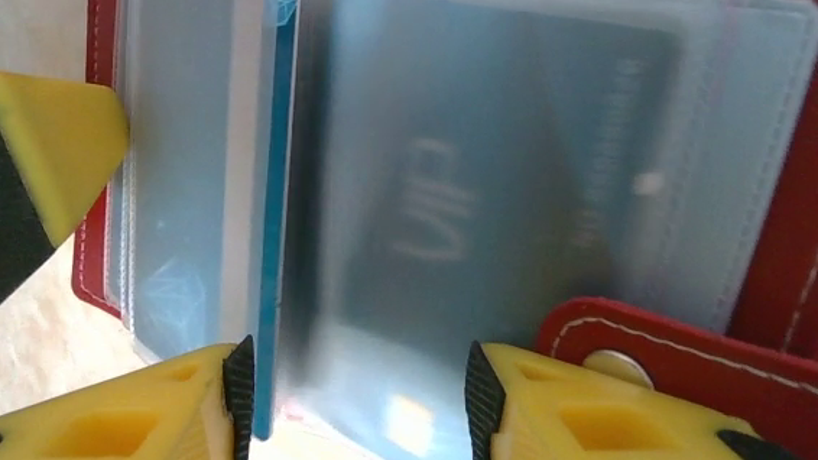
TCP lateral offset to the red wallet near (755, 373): right by 4.6 centimeters
